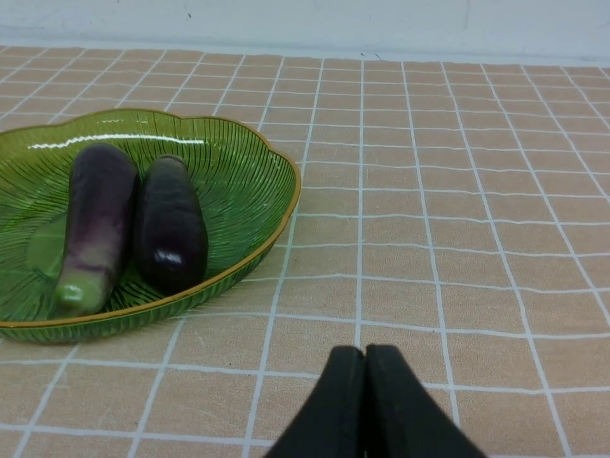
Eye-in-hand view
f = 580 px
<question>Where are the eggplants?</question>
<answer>The two eggplants are in the green dish.</answer>
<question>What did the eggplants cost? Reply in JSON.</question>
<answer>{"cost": null, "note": "can't tell from the photo"}</answer>
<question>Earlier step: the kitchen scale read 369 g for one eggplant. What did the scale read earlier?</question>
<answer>The scale read 369 g.</answer>
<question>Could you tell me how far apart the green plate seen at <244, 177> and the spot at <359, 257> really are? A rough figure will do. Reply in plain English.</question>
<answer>Between the green plate seen at <244, 177> and the spot at <359, 257>, the distance is 12cm.</answer>
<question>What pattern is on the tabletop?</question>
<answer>A grid of pale lines</answer>
